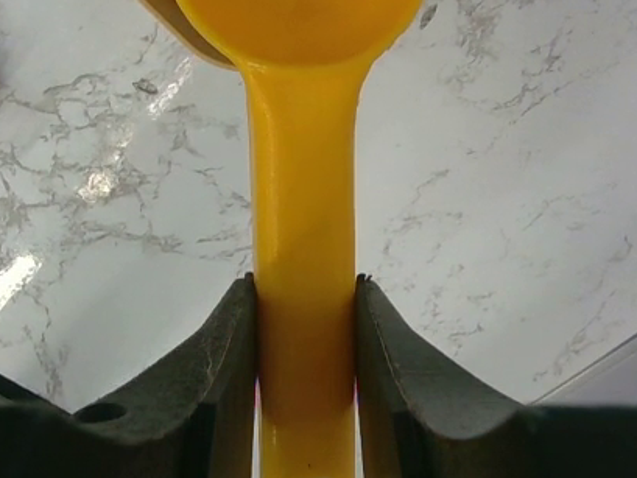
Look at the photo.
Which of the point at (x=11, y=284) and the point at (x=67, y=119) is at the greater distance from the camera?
the point at (x=11, y=284)
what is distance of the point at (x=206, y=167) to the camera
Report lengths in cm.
34 centimeters
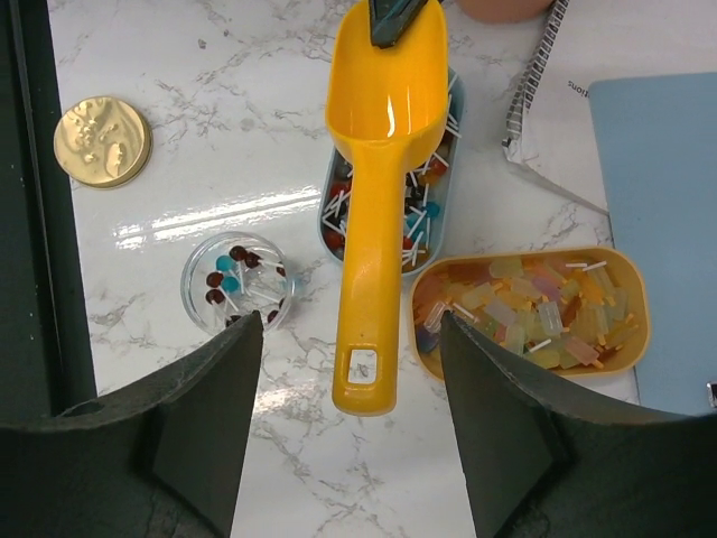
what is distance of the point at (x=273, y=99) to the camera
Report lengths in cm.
41 centimeters
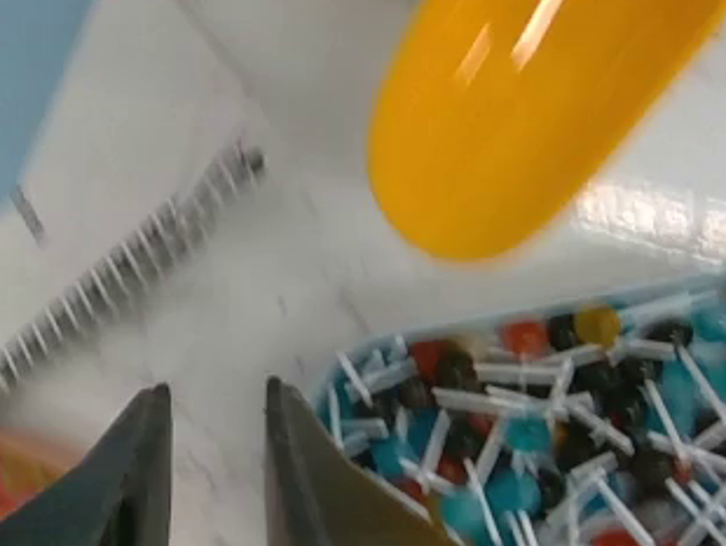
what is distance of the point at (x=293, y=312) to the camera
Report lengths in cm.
35 centimeters
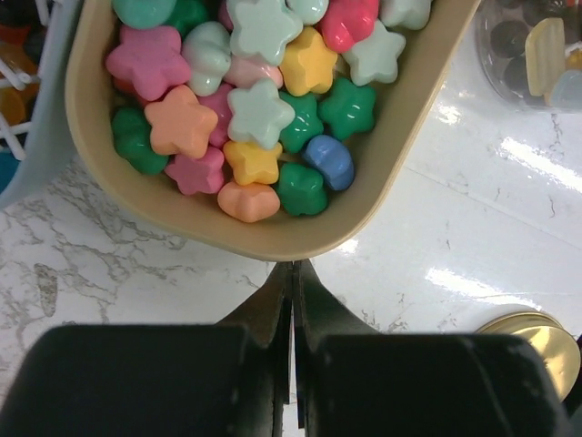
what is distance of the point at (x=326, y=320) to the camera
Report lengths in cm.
8 centimeters
